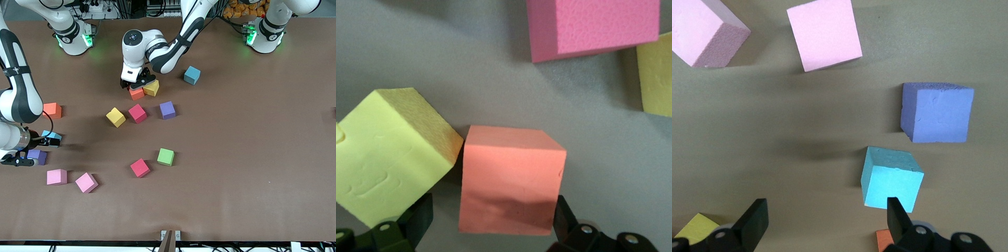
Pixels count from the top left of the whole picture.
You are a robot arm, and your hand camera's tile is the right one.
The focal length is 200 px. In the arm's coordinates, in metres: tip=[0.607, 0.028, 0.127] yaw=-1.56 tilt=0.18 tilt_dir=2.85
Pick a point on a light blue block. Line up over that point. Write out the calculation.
Light blue block: at (892, 181)
Spot straight below the gripper: (837, 141)
Offset right in the picture ≈ 0.069 m
Offset up in the picture ≈ -0.028 m
Picture right, in the arm's axes = (cos(yaw), sin(yaw)) = (cos(-1.56), sin(-1.56)) = (0.011, -1.000)
Picture up, in the arm's axes = (-sin(yaw), cos(yaw)) = (1.000, 0.011)
Move = offset right × picture right + offset up × picture up = 0.069 × (0.011, -1.000) + (-0.028) × (1.000, 0.011) = (-0.027, -0.069) m
New position = tip + move = (0.607, 0.028) + (-0.027, -0.069) = (0.580, -0.041) m
Distance to move = √((-0.027)² + (-0.069)²) = 0.074 m
Already lined up (within 0.02 m)? 0.074 ≥ 0.02, so no
